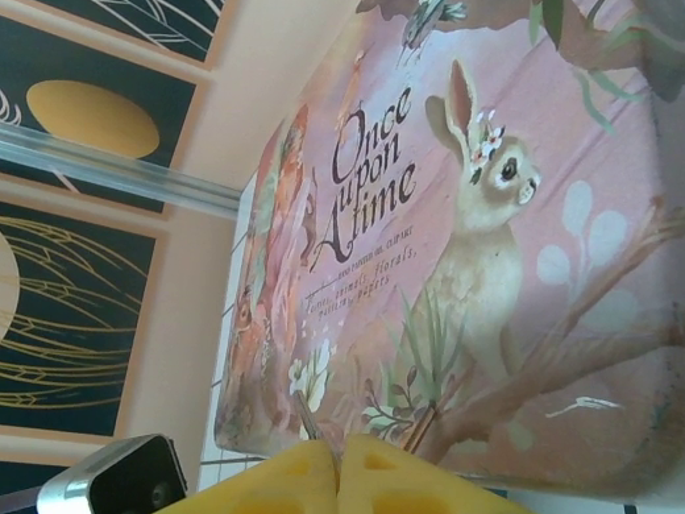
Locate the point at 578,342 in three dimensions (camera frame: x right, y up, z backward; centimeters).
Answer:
(3.8, -1.4, -8.3)

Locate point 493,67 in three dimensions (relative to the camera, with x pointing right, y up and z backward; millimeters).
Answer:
(34, 43, -120)

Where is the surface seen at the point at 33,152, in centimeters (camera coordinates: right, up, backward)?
(-46.0, 15.6, -76.1)

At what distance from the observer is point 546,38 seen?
0.106m

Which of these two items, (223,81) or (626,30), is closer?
(626,30)

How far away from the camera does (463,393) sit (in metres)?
0.104

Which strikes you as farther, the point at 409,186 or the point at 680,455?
the point at 409,186

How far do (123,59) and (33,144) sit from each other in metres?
0.248

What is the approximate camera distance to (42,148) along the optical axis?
0.767 m

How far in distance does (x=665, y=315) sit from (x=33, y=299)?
0.798 m

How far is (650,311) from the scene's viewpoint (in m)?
0.074

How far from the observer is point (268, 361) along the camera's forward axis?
8.20 inches

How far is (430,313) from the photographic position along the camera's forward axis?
120mm

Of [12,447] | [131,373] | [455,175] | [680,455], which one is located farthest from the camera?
[131,373]

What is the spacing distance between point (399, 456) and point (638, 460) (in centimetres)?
3.3

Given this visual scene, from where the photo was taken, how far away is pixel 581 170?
9.1cm

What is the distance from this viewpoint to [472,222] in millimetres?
114

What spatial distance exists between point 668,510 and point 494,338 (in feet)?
0.296

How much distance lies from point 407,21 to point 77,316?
707 mm

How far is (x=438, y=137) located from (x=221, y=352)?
63.7 centimetres

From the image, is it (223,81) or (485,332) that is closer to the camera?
(485,332)

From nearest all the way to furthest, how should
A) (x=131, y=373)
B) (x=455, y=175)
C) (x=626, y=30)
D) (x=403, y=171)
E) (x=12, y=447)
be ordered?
(x=626, y=30), (x=455, y=175), (x=403, y=171), (x=12, y=447), (x=131, y=373)

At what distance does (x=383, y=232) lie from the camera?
0.149 m
